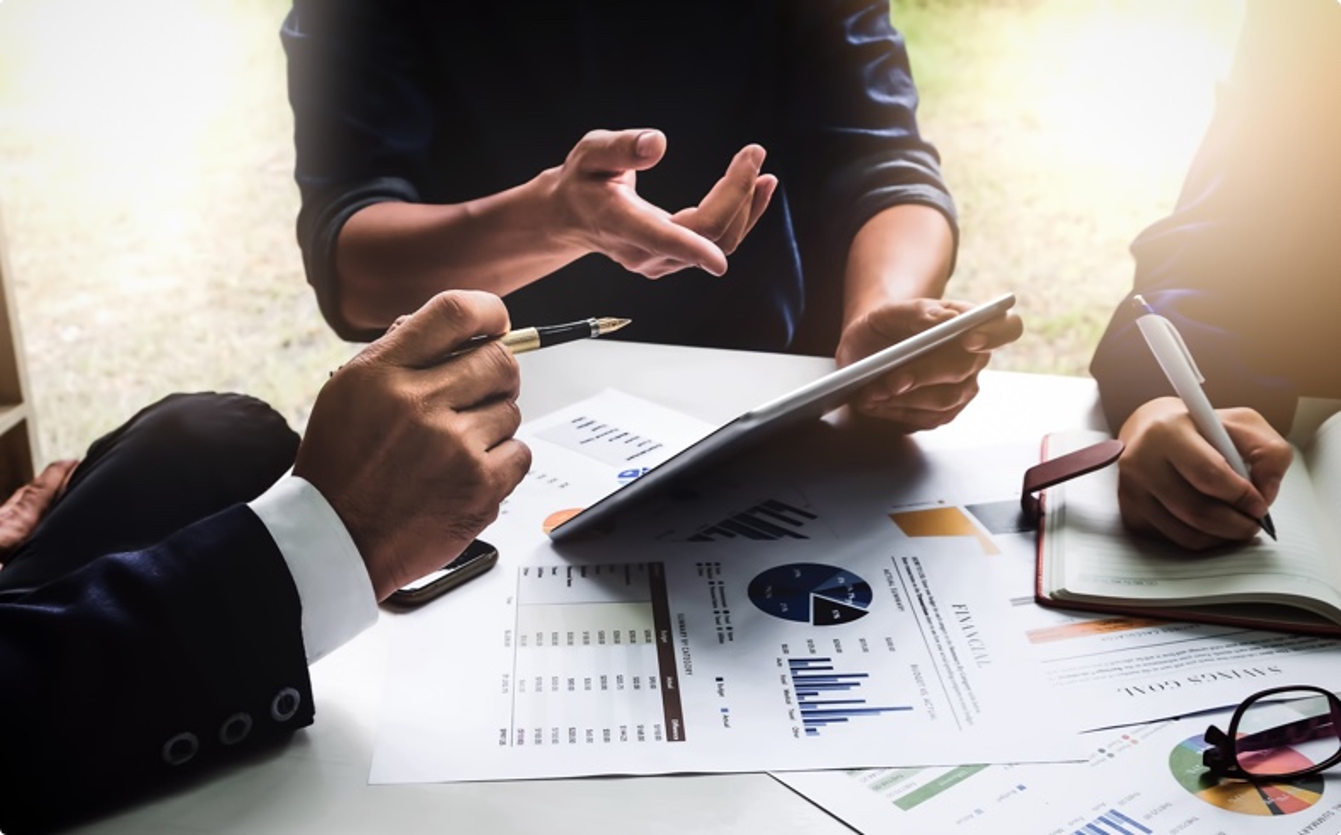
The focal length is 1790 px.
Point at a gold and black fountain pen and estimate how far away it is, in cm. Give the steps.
Position in the image: (547, 334)
Endpoints: (452, 351), (631, 321)
Size in pixels = sqrt((631 - 452)**2 + (351 - 321)**2) = 181 px
True size ~ 8.8 cm
Depth = focal length * true size / size in pixels = 1790 * 8.8 / 181 = 87.0 cm
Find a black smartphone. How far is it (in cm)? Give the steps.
Position in the image: (447, 576)
Endpoints: (392, 605), (496, 549)
Size in pixels = sqrt((496 - 392)**2 + (605 - 549)**2) = 118 px
True size ~ 5.7 cm
Depth = focal length * true size / size in pixels = 1790 * 5.7 / 118 = 86.5 cm
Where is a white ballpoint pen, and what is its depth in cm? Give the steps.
Position in the image: (1190, 389)
Endpoints: (1137, 295), (1275, 537)
Size in pixels = sqrt((1275 - 1137)**2 + (537 - 295)**2) = 279 px
True size ~ 14.5 cm
Depth = focal length * true size / size in pixels = 1790 * 14.5 / 279 = 93.0 cm
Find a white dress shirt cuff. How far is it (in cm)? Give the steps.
Position in the image: (319, 564)
Endpoints: (283, 477), (348, 639)
Size in pixels = sqrt((348 - 283)**2 + (639 - 477)**2) = 175 px
True size ~ 7.6 cm
Depth = focal length * true size / size in pixels = 1790 * 7.6 / 175 = 77.7 cm
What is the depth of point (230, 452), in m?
0.990
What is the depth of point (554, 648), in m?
0.818
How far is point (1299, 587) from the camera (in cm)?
85.0
